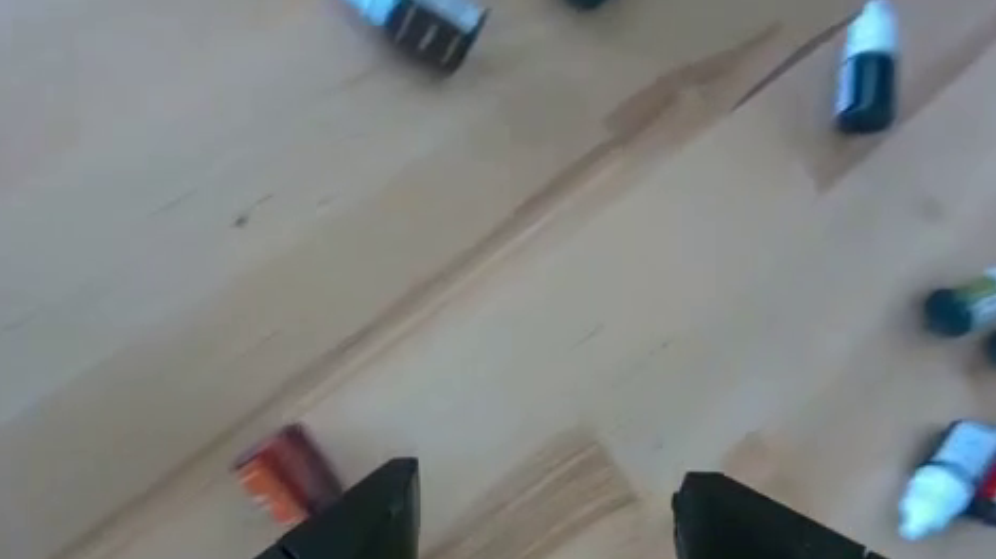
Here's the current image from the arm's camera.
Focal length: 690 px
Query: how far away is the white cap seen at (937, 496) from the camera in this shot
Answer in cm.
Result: approx. 23.4 cm
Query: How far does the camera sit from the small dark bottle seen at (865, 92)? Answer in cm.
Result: approx. 24.0 cm
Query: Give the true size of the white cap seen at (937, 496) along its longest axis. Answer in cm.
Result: approx. 2.6 cm
